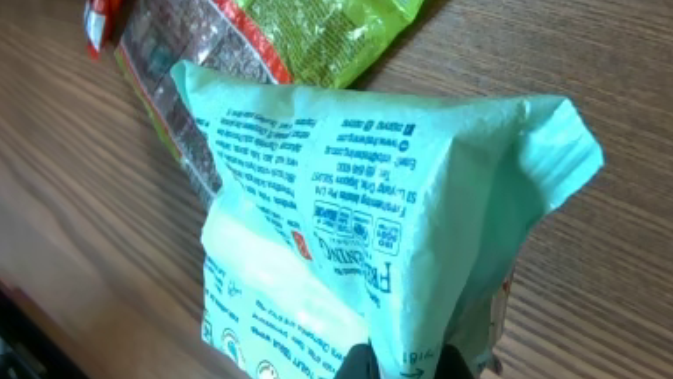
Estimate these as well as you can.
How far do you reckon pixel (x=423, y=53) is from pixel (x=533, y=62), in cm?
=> 4.8
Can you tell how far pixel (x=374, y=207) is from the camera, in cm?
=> 7.8
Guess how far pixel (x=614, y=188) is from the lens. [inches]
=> 7.3
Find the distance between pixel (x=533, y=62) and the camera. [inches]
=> 7.8
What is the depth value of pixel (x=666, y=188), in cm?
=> 17.5
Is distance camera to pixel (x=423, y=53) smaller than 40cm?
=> yes
